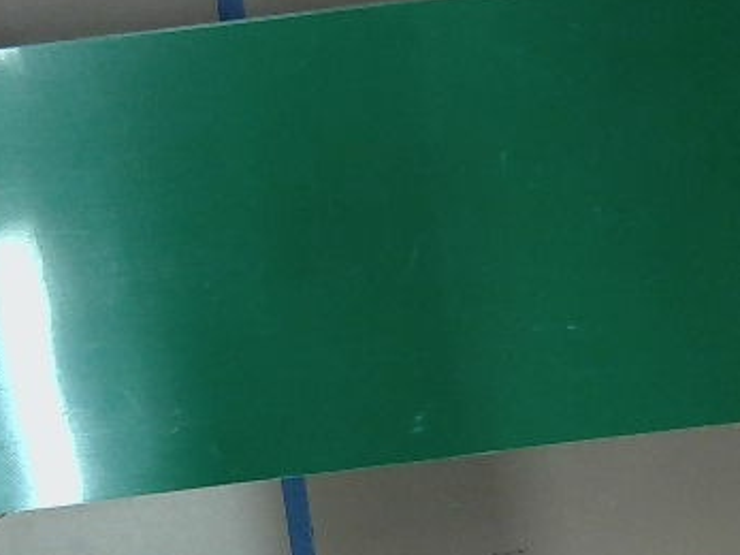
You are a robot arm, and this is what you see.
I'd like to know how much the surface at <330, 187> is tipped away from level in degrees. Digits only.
1
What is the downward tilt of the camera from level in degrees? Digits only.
78
